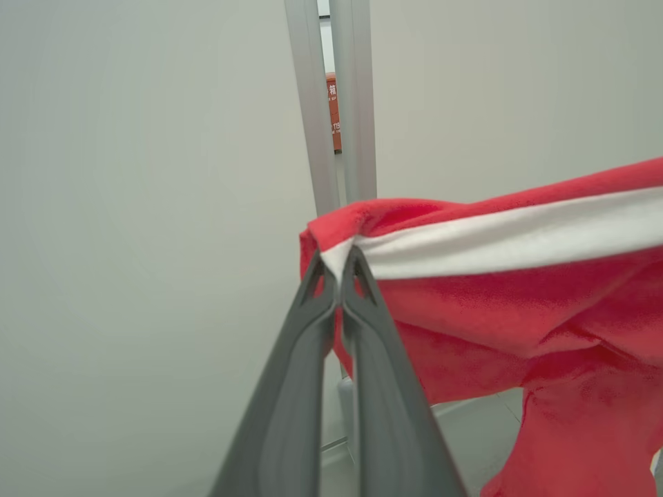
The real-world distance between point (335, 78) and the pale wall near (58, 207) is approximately 30 centimetres.
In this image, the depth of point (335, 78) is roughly 34 centimetres.
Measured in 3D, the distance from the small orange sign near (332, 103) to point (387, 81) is 6 centimetres.
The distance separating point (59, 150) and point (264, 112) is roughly 19 centimetres.
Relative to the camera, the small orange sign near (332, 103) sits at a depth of 35 centimetres.
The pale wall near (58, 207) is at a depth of 32 centimetres.
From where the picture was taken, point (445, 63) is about 36 centimetres away.
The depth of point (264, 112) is 33 centimetres.
